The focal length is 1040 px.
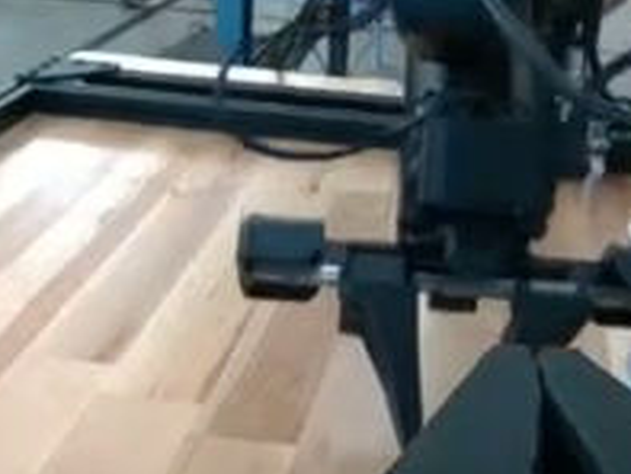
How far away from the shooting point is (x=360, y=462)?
40.0 cm

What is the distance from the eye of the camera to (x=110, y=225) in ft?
1.97

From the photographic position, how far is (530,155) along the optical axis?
396 millimetres

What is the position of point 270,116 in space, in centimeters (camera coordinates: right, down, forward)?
(-3.1, -8.9, 78.0)

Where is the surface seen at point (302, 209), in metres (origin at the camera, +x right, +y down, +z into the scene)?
(-0.006, -0.017, 0.644)

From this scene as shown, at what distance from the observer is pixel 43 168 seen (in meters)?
0.69

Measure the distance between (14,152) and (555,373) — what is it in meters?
0.65

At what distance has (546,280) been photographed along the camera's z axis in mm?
406

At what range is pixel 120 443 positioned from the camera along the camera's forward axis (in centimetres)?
41.2

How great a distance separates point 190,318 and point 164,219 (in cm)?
12.7

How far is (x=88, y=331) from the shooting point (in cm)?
48.7

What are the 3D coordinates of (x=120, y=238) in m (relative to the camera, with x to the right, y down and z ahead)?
(-0.104, 0.001, 0.585)

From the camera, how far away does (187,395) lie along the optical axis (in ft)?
1.45

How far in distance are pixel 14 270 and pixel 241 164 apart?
0.21m

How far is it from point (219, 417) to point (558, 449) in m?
0.35

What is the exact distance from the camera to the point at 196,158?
0.71m
